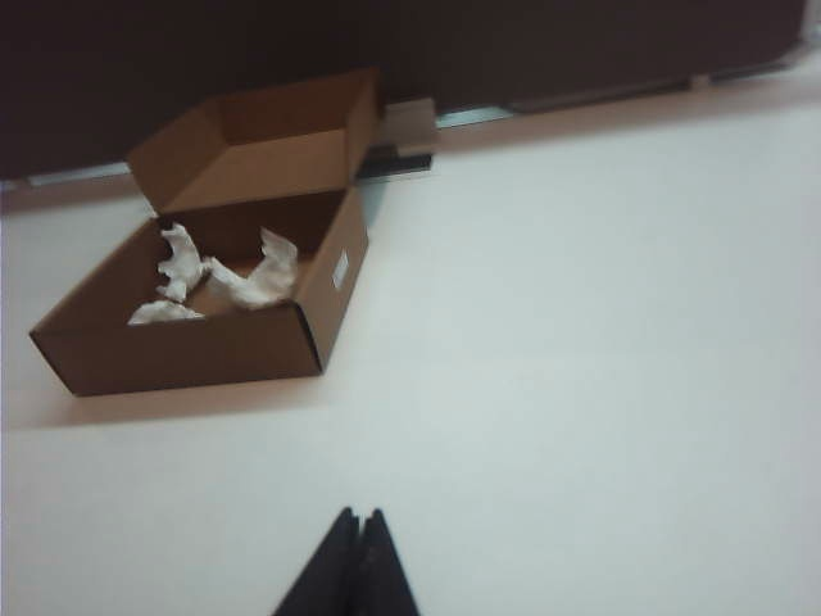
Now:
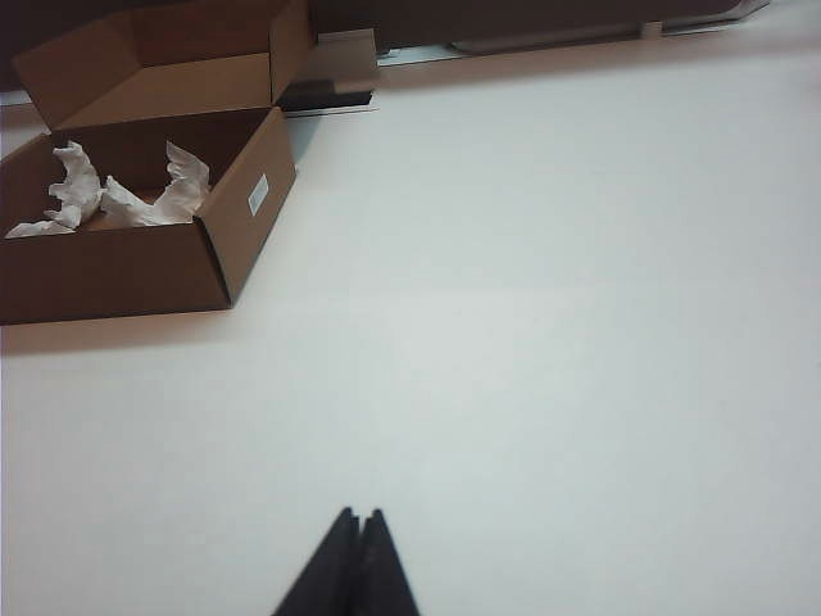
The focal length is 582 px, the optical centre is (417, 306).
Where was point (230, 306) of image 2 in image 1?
[321, 373]
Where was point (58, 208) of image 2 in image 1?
[167, 284]
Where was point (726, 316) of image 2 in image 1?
[775, 384]
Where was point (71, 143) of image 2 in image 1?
[175, 225]
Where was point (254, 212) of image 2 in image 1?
[337, 286]
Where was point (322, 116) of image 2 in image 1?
[389, 182]
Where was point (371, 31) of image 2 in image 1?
[431, 100]
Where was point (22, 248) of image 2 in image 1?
[150, 330]
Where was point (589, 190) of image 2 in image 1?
[642, 255]
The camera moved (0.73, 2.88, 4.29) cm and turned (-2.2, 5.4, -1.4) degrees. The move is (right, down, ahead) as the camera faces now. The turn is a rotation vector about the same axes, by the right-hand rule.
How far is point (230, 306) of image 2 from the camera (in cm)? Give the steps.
In image 1: (321, 373)
Lens distortion: small
Without the rotation = (321, 373) rotated by (2.2, -5.4, 1.4) degrees = (263, 348)
Shift in y = 348 - 306 = 42 px
Pixels from centre = 348 - 306 = 42 px
Depth = (focal length * move down - pixels from centre * move ahead) / shift = (582 * 2.88 - 42 * 4.29) / 42 = (1676.16 - 180.18) / 42 = 1495.98 / 42 = 35.6 cm
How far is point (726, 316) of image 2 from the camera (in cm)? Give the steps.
In image 1: (775, 384)
Lens distortion: small
Without the rotation = (775, 384) rotated by (2.2, -5.4, 1.4) degrees = (700, 366)
Shift in y = 366 - 316 = 50 px
Pixels from centre = 366 - 306 = 60 px
Depth = (focal length * move down - pixels from centre * move ahead) / shift = (582 * 2.88 - 60 * 4.29) / 50 = (1676.16 - 257.4) / 50 = 1418.76 / 50 = 28.4 cm
